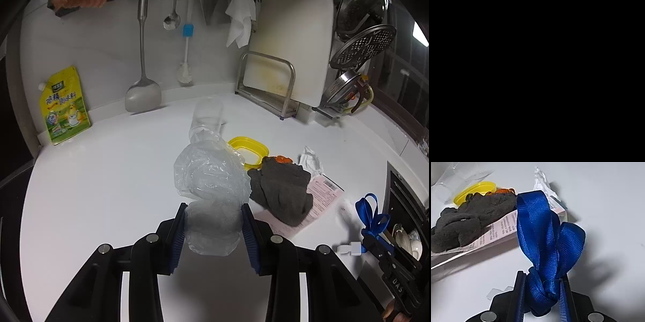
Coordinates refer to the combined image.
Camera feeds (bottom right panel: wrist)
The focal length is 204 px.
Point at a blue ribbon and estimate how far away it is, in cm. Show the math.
Pixel: (546, 234)
Edge pixels: (548, 199), (557, 300)
Size in the image = sqrt((557 - 548)**2 + (300 - 199)**2) = 101 px
Physical size ~ 5.9 cm
Depth = focal length * physical size / size in the image = 204 * 5.9 / 101 = 11.9 cm
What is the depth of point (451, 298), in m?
0.180
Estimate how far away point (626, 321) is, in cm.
12.3
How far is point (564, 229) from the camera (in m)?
0.124
